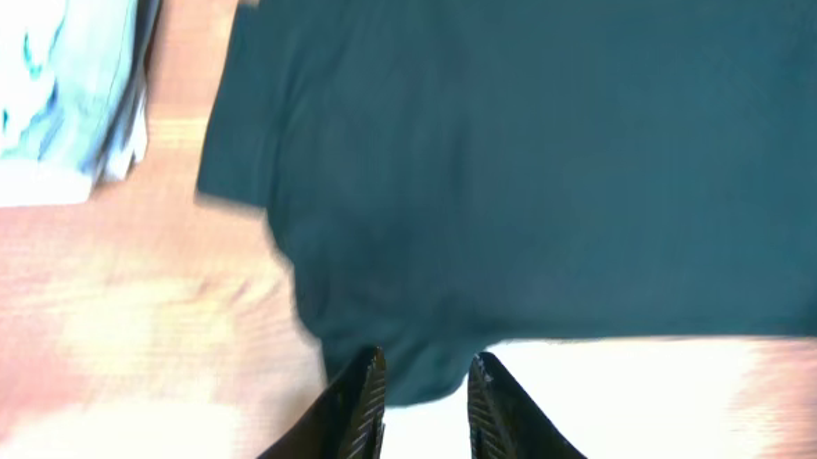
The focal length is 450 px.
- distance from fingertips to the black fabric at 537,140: 34.2 cm
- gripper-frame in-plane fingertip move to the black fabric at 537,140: right by 9.6 cm and down by 5.0 cm
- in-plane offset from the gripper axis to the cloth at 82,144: left by 27.8 cm and down by 3.7 cm
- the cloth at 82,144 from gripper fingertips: 39.1 cm
